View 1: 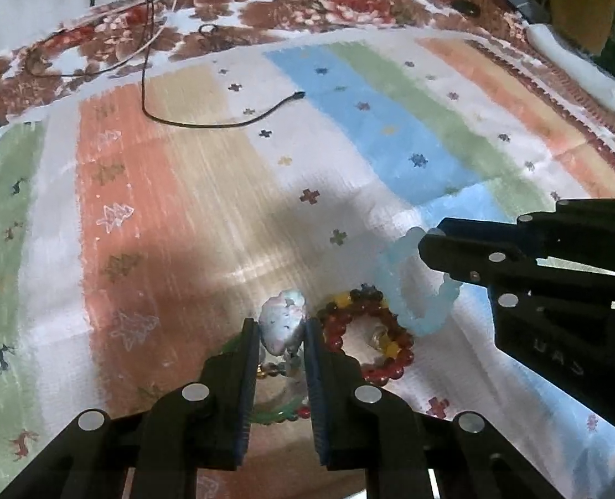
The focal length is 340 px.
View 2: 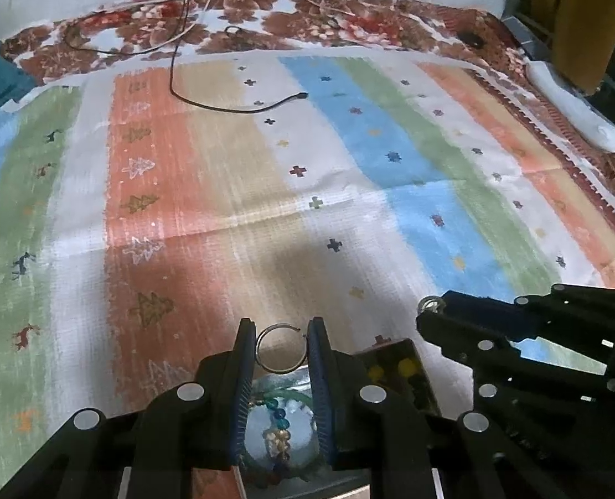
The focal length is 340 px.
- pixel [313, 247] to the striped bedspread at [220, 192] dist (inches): 5
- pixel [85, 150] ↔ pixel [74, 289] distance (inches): 9
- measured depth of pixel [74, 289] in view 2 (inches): 11
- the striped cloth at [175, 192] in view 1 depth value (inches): 13
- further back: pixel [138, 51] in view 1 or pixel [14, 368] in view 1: pixel [138, 51] in view 1
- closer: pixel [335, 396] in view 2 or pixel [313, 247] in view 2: pixel [335, 396] in view 2
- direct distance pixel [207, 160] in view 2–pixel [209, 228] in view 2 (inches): 4
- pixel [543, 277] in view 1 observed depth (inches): 4
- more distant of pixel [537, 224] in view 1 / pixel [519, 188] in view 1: pixel [519, 188] in view 1
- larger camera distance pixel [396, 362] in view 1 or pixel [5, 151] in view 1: pixel [5, 151] in view 1
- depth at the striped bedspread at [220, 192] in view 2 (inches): 15
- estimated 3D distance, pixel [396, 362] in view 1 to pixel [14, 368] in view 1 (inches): 13
